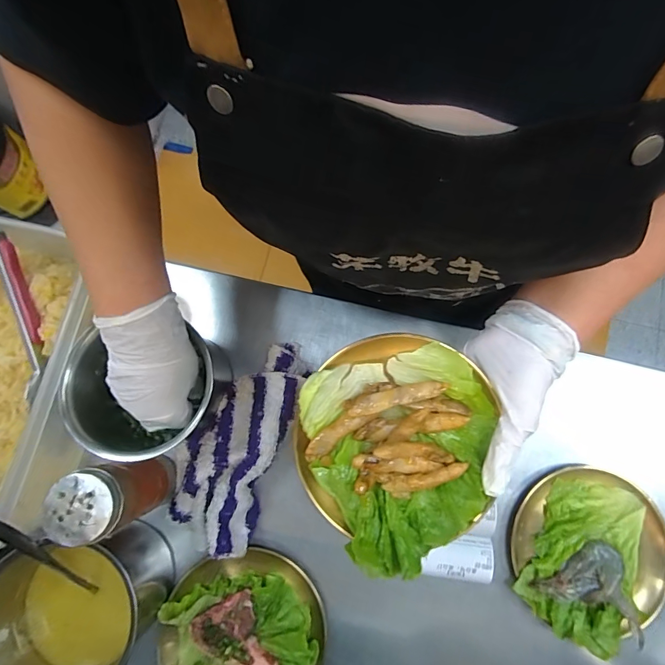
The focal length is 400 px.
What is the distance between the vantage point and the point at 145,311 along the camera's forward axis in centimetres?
33.6

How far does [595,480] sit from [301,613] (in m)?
0.346

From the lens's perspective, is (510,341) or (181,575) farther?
(181,575)

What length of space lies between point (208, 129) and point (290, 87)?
0.054 meters

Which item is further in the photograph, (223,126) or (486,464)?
(486,464)

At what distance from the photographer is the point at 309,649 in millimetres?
400

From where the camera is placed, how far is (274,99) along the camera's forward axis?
179 mm

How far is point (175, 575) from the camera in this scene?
1.460 ft

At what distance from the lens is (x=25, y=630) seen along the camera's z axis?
400 mm

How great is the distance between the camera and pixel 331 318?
0.479m

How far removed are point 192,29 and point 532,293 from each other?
0.280 metres

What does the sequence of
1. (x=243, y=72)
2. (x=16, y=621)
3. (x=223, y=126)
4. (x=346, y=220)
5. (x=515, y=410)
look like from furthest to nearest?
(x=16, y=621), (x=515, y=410), (x=346, y=220), (x=223, y=126), (x=243, y=72)

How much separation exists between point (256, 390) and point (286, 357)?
0.154 ft

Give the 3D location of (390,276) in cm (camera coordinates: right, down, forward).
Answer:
(4.6, -4.3, 30.0)

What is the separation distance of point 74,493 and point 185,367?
128mm

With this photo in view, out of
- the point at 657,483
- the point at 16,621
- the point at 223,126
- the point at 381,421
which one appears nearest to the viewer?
the point at 223,126

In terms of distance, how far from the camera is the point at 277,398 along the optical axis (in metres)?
0.434

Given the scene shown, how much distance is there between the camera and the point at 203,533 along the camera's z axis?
1.413 ft

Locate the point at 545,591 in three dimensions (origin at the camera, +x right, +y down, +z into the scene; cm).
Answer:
(22.2, 26.4, 40.0)

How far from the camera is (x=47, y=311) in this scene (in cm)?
41.6

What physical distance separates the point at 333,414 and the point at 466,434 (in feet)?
0.352

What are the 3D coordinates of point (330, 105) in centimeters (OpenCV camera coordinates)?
(0.1, -10.0, 17.3)

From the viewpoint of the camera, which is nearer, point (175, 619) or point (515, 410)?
point (515, 410)
